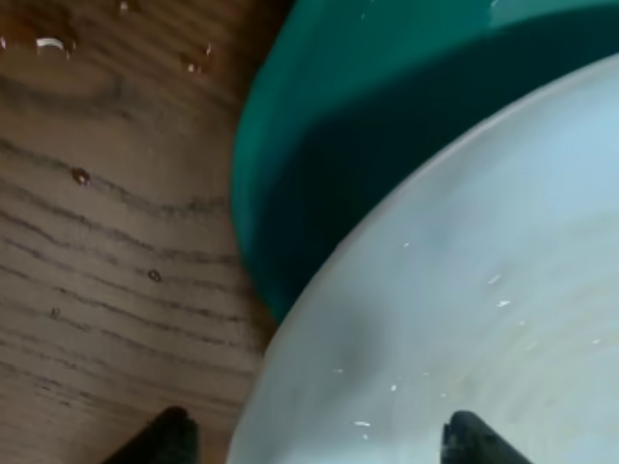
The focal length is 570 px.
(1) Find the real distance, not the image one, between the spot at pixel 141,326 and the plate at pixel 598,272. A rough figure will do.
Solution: Approximately 11 cm
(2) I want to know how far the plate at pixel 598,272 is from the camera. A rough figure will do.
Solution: Approximately 13 cm
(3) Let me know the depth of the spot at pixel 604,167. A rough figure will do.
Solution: Approximately 12 cm
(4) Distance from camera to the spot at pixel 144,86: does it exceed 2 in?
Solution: Yes
